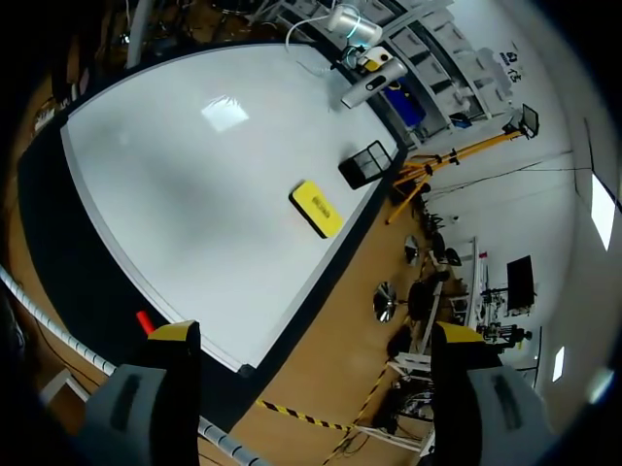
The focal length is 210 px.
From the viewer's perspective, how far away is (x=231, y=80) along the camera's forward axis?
330 millimetres

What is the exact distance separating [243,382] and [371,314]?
1526mm

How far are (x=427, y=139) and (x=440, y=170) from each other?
0.559m

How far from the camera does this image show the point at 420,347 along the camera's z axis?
186.0 centimetres

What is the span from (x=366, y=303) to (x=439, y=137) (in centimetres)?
200.4

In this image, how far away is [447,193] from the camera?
232.1 centimetres

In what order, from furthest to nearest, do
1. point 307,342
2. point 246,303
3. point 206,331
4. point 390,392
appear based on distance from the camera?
point 390,392 → point 307,342 → point 246,303 → point 206,331

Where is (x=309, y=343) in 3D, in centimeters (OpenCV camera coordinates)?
(-4.2, 67.9, 119.7)

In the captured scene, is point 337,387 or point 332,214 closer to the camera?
point 332,214

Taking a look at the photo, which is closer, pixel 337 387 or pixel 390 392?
pixel 337 387

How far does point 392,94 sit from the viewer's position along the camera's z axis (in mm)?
1481

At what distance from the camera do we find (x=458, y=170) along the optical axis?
202.1 cm

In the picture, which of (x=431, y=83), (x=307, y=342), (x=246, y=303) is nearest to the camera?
(x=246, y=303)

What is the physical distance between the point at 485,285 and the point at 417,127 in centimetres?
197.0

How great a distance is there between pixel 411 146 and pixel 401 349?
2.121m

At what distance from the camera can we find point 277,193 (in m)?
0.352

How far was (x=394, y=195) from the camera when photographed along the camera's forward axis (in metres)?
2.190

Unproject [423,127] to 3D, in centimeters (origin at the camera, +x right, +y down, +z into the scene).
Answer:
(116.9, -120.2, 177.9)

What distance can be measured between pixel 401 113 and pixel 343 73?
127.0 cm

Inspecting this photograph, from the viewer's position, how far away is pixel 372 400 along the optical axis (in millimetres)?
1418

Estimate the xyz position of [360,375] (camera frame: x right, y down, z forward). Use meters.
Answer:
(0.364, 1.137, 1.391)

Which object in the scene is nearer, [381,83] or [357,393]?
[381,83]

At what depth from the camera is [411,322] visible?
1.970m
